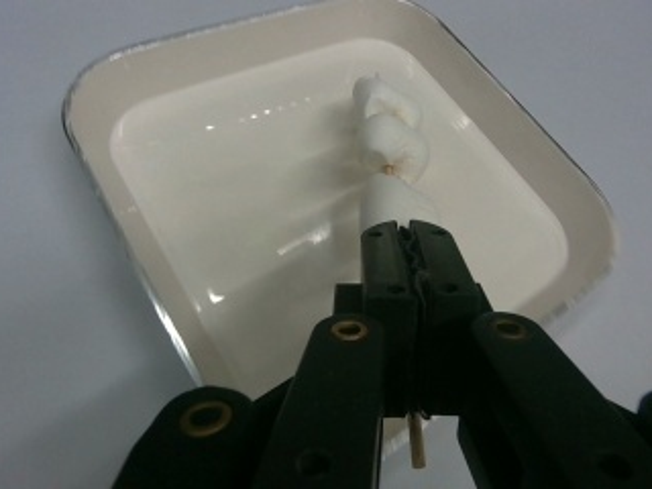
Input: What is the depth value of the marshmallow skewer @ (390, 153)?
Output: about 0.130 metres
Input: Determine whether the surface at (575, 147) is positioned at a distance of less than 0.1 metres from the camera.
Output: no
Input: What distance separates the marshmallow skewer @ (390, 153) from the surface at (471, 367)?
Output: about 0.075 metres
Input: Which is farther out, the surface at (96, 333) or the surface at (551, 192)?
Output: the surface at (551, 192)
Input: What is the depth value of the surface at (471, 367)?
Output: about 0.072 metres
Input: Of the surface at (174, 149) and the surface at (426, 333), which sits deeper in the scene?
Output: the surface at (174, 149)
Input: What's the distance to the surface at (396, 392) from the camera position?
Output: about 0.080 metres
